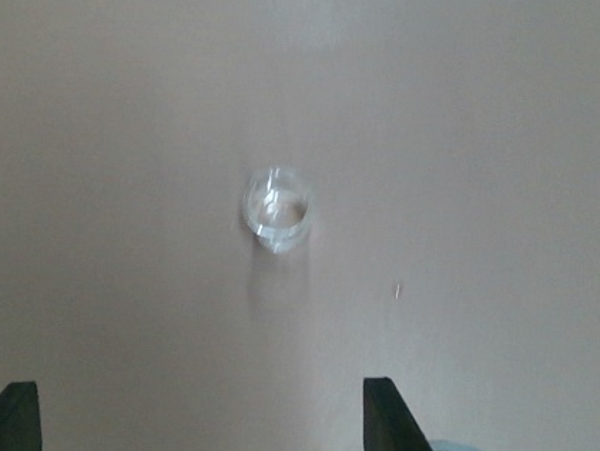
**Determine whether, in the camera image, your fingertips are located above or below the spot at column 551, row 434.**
above

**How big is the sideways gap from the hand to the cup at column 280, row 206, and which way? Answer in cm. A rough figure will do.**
right: 5 cm

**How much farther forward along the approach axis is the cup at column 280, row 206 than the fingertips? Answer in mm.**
approx. 292 mm

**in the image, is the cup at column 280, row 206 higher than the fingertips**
yes

